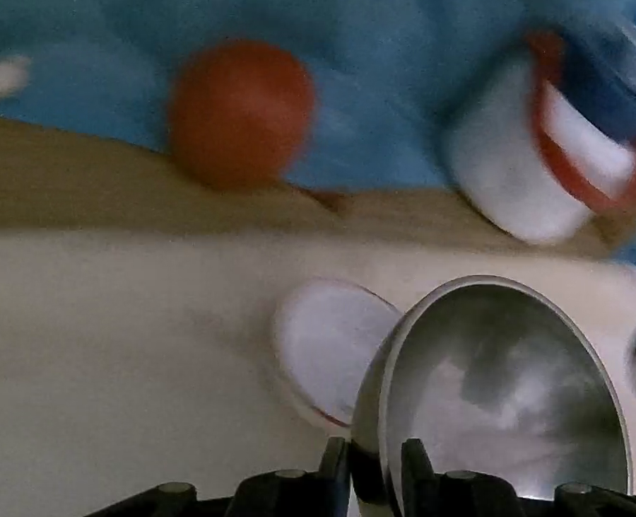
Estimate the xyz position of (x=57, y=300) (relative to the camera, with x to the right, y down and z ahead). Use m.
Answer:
(-0.133, 0.018, 0.247)

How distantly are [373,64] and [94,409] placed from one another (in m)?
0.238

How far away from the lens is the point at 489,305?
0.186 m

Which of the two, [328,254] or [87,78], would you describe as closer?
[87,78]

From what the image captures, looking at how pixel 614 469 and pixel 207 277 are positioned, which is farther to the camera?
pixel 207 277

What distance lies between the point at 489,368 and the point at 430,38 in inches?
8.55

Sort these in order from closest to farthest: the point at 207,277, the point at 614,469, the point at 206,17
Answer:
the point at 614,469 < the point at 206,17 < the point at 207,277

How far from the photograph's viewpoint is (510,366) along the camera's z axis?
0.623 ft

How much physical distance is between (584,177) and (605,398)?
0.535ft

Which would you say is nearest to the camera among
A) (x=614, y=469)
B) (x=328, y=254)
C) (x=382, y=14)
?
(x=614, y=469)

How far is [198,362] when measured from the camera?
0.266 metres

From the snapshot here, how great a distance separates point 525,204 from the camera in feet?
1.073

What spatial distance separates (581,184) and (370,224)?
12.7 cm

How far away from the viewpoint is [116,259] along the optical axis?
274mm

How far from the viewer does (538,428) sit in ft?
0.606

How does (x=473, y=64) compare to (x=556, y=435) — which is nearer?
(x=556, y=435)

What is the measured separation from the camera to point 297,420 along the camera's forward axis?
0.270 meters

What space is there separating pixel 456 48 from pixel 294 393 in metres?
0.236

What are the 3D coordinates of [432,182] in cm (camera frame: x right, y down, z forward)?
(7.3, -5.0, 33.9)

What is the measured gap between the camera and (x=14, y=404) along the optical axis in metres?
0.208

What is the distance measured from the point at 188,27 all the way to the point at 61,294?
0.146 metres

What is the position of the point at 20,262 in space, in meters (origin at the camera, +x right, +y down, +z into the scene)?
(-0.155, -0.002, 0.245)

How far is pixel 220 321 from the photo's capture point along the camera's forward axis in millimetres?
287
